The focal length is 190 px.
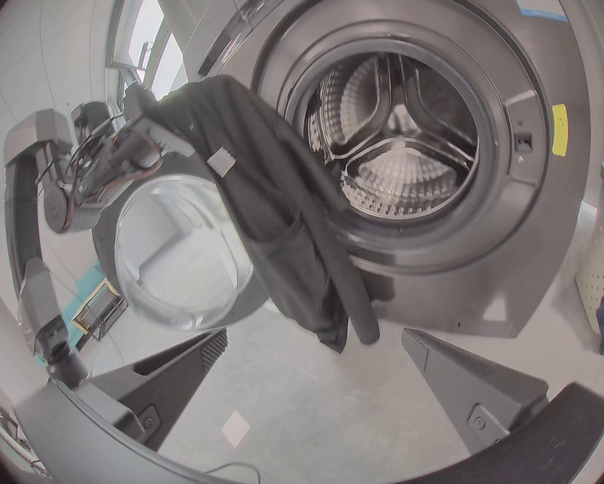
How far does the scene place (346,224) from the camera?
361 millimetres

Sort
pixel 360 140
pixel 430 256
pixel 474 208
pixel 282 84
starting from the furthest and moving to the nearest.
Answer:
pixel 360 140
pixel 430 256
pixel 282 84
pixel 474 208

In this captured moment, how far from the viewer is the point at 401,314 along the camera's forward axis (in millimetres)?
436

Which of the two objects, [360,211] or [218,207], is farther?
[360,211]

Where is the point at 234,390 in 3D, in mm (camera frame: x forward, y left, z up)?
(519, 230, -502)

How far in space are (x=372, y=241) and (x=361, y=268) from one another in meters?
0.087

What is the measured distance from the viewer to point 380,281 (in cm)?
39.6

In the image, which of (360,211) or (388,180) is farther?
(388,180)

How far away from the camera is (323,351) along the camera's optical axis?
524 millimetres

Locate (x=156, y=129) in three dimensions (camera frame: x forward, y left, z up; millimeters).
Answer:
(135, 139, 105)

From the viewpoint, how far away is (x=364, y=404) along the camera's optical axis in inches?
13.98

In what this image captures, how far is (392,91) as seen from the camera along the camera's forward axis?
1.127ft

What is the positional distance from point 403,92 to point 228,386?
101.2 cm

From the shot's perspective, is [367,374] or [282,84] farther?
[367,374]

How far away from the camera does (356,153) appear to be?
1.732ft

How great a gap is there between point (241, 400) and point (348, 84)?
99.1cm

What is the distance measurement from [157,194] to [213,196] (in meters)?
0.110

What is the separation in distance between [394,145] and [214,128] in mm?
470

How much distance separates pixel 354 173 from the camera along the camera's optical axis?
585 mm

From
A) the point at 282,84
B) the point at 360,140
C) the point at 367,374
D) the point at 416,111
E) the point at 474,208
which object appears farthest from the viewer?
the point at 360,140

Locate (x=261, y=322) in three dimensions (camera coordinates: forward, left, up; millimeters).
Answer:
(732, 165, -331)

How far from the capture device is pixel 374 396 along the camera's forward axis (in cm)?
36.1

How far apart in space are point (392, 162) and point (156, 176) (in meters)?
0.575
